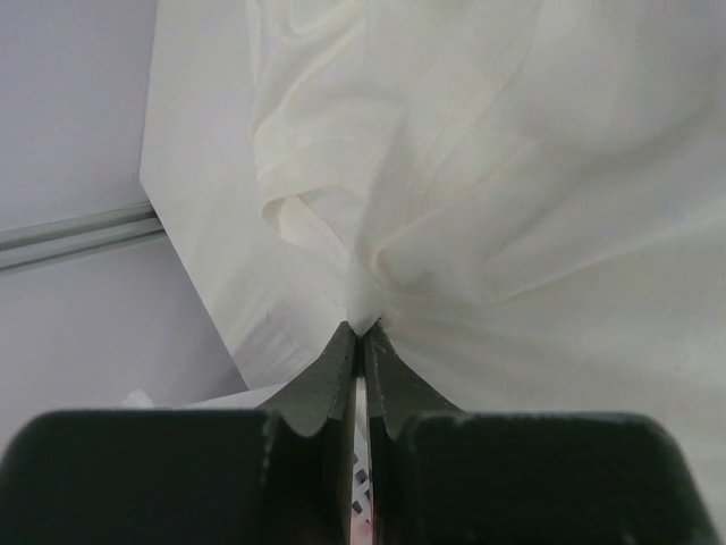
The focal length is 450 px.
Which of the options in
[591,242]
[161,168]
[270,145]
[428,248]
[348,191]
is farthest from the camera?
[161,168]

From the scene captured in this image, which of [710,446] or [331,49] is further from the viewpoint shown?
[331,49]

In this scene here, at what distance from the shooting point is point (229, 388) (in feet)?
1.53

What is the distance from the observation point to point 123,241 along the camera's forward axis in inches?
18.88

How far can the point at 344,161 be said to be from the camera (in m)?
0.20

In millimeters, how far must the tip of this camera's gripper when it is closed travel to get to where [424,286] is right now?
36

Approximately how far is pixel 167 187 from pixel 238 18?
204mm

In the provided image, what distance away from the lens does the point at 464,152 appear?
0.15 metres

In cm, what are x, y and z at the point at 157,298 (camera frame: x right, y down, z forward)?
(-22.2, 2.0, 47.4)

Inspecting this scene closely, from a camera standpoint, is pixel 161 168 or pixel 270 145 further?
pixel 161 168

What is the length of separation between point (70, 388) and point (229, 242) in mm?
220

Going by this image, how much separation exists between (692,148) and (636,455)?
103mm

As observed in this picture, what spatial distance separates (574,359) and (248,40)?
217 mm

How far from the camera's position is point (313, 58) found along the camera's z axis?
0.19 metres

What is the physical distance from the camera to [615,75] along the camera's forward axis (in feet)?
0.36

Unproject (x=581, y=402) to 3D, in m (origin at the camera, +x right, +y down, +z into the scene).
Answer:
(0.073, 0.041, 0.149)

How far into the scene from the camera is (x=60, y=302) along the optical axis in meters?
0.43

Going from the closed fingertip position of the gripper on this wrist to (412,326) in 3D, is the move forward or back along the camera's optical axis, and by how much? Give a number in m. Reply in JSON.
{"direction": "forward", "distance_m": 0.034}

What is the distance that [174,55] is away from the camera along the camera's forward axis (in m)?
0.31

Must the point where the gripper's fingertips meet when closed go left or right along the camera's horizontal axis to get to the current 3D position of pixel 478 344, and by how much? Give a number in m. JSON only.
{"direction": "right", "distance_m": 0.045}

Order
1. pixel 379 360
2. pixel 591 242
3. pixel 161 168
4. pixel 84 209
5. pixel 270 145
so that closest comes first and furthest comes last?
pixel 379 360
pixel 591 242
pixel 270 145
pixel 161 168
pixel 84 209

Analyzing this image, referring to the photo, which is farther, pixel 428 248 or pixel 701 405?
pixel 428 248

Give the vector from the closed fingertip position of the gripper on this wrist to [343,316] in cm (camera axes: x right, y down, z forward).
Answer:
(-1.0, 0.3, 9.8)

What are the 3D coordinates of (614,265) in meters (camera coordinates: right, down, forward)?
(0.072, -0.004, 0.128)

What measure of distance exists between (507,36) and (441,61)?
0.078 ft

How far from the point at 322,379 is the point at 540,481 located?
0.07 meters

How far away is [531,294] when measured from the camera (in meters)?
0.15
